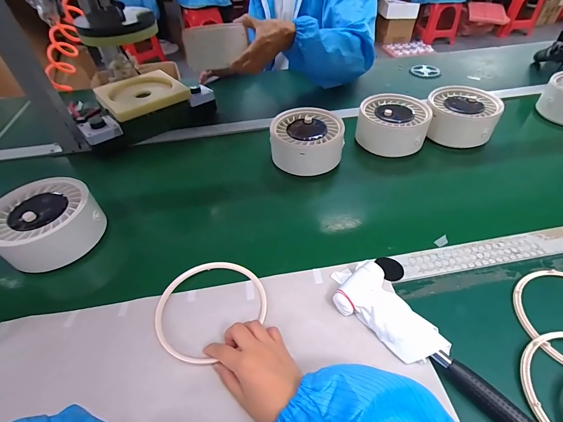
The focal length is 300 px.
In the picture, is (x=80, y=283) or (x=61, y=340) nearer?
(x=61, y=340)

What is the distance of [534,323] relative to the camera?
36.3cm

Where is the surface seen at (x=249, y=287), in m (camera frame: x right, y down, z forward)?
(-0.044, 0.104, 0.410)

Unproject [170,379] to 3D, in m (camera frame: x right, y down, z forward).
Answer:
(-0.122, 0.185, 0.332)

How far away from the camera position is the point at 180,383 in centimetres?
32.9

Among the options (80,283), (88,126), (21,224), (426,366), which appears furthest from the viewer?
(88,126)

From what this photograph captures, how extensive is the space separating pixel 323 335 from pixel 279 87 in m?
0.895

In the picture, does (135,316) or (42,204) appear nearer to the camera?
(135,316)

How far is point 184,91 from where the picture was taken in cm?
69.3

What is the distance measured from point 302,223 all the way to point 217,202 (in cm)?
20.0

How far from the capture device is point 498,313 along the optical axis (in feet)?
1.231

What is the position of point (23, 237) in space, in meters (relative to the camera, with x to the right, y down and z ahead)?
(-0.339, 0.035, 0.397)

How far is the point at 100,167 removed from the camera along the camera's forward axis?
61.6cm

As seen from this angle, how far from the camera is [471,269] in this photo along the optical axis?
1.385ft

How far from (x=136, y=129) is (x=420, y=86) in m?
0.769

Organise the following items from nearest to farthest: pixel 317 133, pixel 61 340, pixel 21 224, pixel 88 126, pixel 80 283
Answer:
pixel 61 340 → pixel 21 224 → pixel 80 283 → pixel 317 133 → pixel 88 126

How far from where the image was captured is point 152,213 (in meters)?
0.551

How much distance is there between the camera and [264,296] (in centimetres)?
39.9

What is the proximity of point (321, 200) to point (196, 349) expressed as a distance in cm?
41.1

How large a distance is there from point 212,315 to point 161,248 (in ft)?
0.775

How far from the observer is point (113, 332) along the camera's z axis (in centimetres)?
38.0

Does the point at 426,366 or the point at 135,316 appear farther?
the point at 135,316

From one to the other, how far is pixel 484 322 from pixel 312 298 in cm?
21.1
